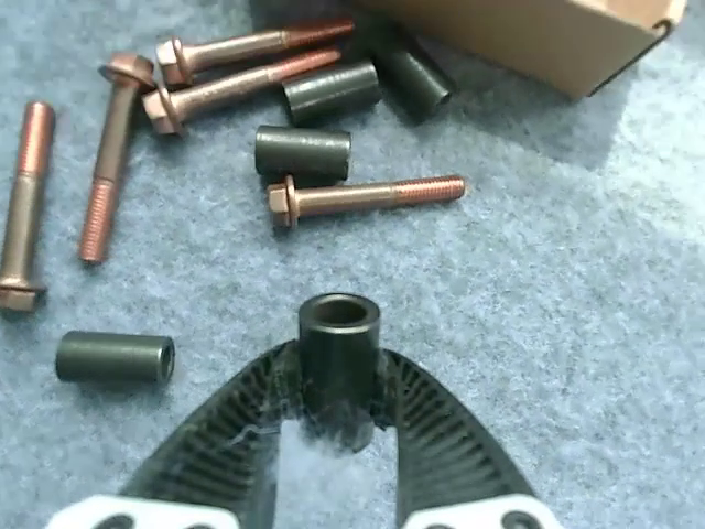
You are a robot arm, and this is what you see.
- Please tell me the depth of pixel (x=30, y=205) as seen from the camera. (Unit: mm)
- Maybe 175 mm.
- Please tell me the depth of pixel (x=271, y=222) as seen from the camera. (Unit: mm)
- Maybe 190 mm.
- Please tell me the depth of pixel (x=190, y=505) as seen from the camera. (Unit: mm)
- Maybe 76 mm.
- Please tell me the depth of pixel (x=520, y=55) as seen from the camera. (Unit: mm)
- Maybe 190 mm.
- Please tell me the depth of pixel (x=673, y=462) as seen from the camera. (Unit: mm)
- Maybe 197 mm.
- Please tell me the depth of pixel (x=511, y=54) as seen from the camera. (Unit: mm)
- Maybe 192 mm.
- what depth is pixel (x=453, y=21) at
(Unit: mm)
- The camera is 185 mm from pixel (x=453, y=21).
